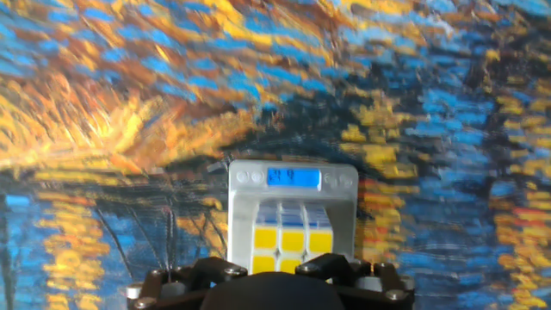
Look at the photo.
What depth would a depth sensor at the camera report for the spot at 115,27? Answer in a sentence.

From the lens, the spot at 115,27 is about 12.3 inches away.

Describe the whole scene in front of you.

A silver digital scale with a lit blue display rests on a surface covered in swirling blue, orange and yellow brushstrokes. A puzzle cube with a yellow face showing sits on the scale, and dark gripper parts are visible at the bottom edge of the view.

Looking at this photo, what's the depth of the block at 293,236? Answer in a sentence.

Judging by eye, the block at 293,236 is 10.3 inches from the camera.

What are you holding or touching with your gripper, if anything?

Nothing that I can clearly see

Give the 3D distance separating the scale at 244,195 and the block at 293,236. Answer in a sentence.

Between the scale at 244,195 and the block at 293,236, the distance is 2.8 inches.

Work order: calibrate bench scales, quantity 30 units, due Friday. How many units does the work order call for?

The work order calls for 30 units.

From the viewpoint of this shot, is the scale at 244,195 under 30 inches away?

Yes.

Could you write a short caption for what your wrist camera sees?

A puzzle cube sits on a small digital scale in front of a robot gripper, over a colorful painted-looking surface.

